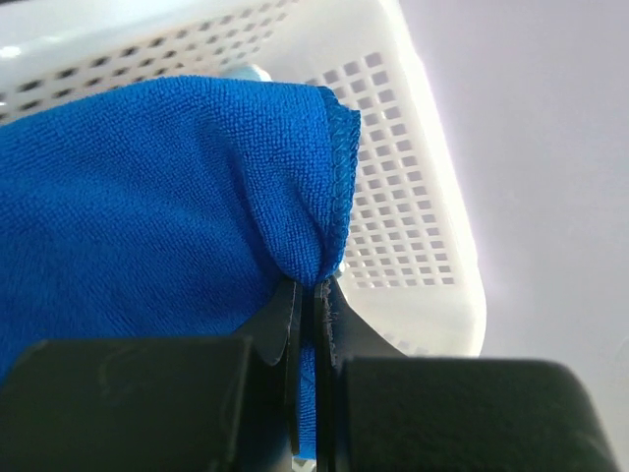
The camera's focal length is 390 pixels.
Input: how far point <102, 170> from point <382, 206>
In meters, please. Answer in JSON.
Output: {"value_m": 0.181}
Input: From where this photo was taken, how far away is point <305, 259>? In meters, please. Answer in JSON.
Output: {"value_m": 0.125}
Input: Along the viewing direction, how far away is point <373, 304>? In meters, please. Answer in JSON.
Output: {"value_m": 0.308}
